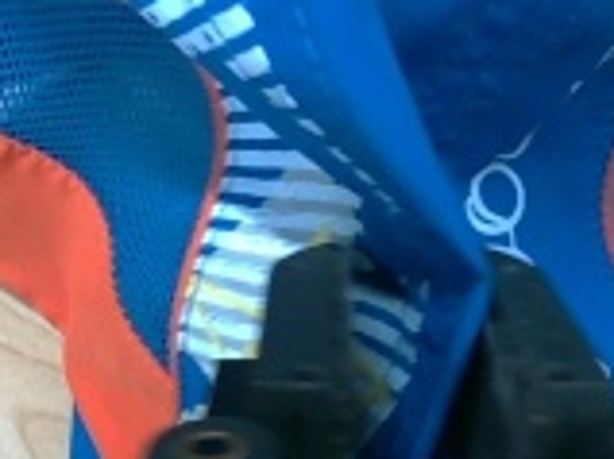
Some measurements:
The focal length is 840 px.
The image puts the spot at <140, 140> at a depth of 12.4 centimeters.
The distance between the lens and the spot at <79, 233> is 13.8 centimeters.
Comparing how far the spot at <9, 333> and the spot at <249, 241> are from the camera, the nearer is the spot at <249, 241>.
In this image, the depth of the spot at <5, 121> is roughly 13.3 centimeters.
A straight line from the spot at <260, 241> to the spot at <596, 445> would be 5.1 centimeters long.
